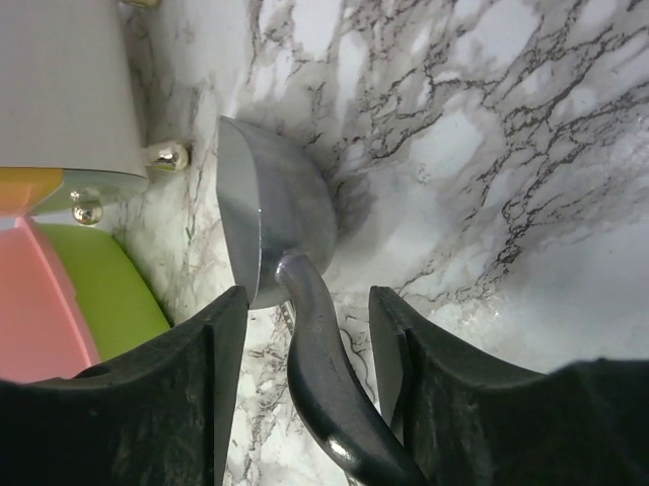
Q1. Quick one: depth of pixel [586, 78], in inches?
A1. 5.0 inches

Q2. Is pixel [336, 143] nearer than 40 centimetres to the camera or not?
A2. yes

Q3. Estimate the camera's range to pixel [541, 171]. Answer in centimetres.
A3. 14.0 centimetres

